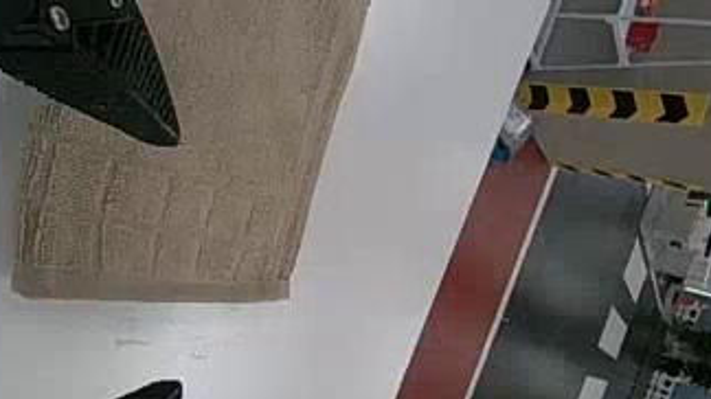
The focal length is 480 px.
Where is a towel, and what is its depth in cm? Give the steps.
Position in the image: (213, 209)
Edge pixels: (20, 146), (321, 151)
Apparent size = √((321 - 20)² + (151 - 146)²) = 301 px
Actual size ≈ 16.8 cm
Distance = focal length · actual size / apparent size = 480 · 16.8 / 301 = 26.8 cm
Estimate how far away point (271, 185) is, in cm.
30.1
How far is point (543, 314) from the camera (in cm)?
379.3
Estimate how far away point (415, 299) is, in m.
0.498
